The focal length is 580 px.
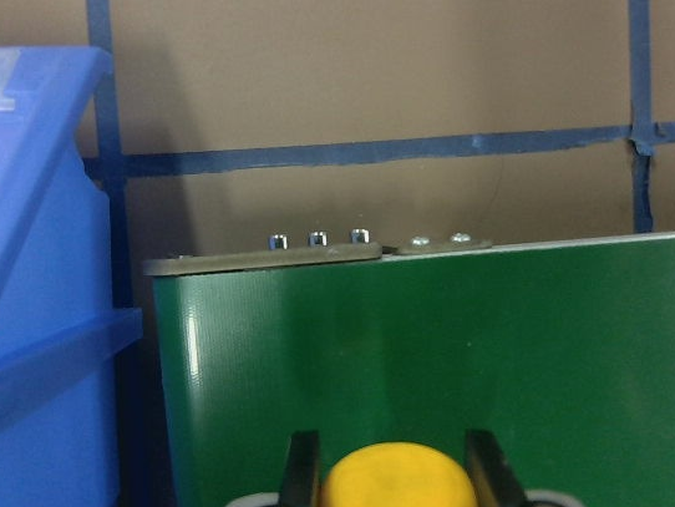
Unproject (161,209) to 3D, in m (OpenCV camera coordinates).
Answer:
(-0.080, -0.020, 0.263)

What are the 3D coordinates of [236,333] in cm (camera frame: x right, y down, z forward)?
(-3.4, 2.7, 19.5)

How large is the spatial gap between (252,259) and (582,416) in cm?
12.8

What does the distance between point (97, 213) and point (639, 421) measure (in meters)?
0.225

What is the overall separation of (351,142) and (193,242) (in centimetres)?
8.6

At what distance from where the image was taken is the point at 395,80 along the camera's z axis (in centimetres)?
26.6

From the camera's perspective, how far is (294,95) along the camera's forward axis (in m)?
0.264

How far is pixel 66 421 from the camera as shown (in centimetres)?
19.5

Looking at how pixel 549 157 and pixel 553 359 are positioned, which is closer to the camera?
pixel 553 359

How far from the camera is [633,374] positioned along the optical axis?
0.203 metres

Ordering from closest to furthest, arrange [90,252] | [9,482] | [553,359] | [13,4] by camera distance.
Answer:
[9,482]
[553,359]
[90,252]
[13,4]

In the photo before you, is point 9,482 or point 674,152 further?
point 674,152

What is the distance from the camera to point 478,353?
19.9cm

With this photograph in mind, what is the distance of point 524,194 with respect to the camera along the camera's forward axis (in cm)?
27.0

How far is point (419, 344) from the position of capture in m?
0.198

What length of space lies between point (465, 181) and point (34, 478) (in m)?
0.204

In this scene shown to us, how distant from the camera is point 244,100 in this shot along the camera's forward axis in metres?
0.263

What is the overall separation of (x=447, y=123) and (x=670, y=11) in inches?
4.65

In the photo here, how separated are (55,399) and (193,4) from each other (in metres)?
0.177

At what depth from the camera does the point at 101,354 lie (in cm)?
21.5

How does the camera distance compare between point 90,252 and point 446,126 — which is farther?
point 446,126

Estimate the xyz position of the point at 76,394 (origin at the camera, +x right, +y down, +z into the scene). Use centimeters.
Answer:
(-9.3, 5.0, 20.6)

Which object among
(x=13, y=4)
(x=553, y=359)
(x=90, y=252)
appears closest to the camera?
(x=553, y=359)
